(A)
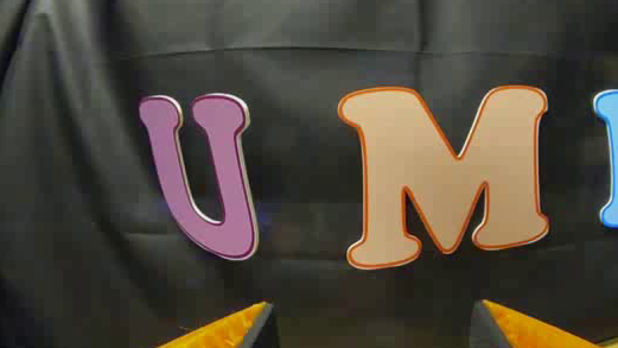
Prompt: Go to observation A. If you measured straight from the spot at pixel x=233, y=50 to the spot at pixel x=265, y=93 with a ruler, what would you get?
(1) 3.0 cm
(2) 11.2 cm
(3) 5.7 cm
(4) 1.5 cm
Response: (2) 11.2 cm

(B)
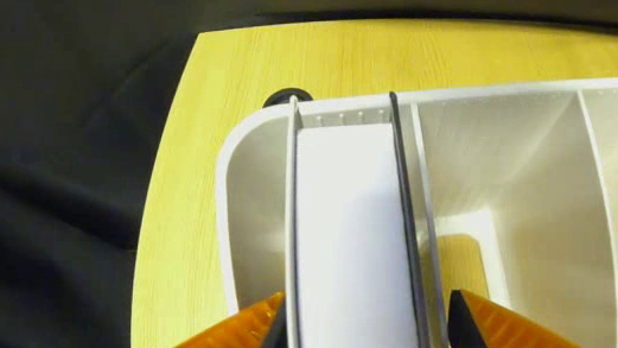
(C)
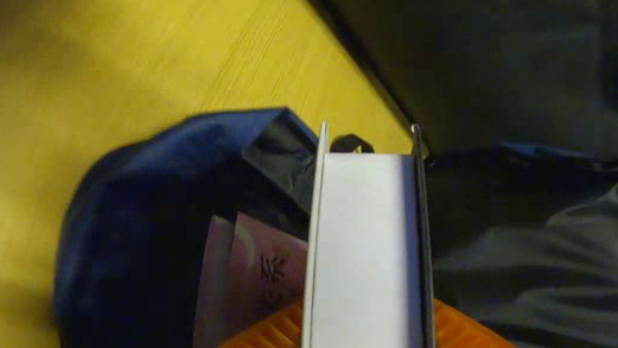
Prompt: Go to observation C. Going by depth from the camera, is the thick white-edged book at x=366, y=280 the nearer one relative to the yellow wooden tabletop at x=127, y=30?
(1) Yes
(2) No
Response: (1) Yes

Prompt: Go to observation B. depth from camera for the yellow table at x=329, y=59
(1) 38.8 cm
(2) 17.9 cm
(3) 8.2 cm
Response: (1) 38.8 cm

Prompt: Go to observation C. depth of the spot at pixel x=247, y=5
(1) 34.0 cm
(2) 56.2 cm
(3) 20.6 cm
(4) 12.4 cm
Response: (1) 34.0 cm

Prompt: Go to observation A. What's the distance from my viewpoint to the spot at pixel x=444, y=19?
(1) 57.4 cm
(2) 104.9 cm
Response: (1) 57.4 cm

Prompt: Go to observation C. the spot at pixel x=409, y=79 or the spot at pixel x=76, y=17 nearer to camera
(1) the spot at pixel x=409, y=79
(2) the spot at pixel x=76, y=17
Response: (2) the spot at pixel x=76, y=17

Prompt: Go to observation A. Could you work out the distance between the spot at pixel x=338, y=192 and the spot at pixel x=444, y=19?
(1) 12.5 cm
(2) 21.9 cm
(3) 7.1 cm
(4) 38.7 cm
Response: (4) 38.7 cm

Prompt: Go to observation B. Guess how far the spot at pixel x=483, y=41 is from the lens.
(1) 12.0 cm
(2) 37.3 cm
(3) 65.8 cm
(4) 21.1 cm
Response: (2) 37.3 cm

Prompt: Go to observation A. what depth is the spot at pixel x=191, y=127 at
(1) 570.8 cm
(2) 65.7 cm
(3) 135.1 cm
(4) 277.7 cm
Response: (2) 65.7 cm

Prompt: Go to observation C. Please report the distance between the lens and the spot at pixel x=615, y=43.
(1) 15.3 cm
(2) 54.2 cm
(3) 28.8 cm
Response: (3) 28.8 cm

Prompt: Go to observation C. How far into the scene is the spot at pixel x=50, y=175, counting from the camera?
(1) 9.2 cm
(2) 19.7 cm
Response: (2) 19.7 cm

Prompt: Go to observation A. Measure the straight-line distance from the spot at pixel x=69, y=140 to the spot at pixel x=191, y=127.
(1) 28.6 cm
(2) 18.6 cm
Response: (1) 28.6 cm

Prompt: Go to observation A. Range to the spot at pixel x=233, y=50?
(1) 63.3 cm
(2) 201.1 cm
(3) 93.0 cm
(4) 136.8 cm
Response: (1) 63.3 cm

